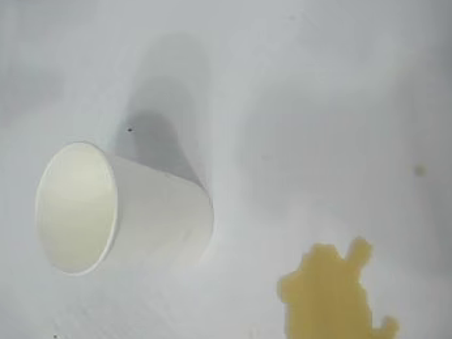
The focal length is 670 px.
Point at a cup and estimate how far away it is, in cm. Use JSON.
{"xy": [116, 224], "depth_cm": 31.2}
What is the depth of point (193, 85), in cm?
39.7
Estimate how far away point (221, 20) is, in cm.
38.6
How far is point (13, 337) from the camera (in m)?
0.516
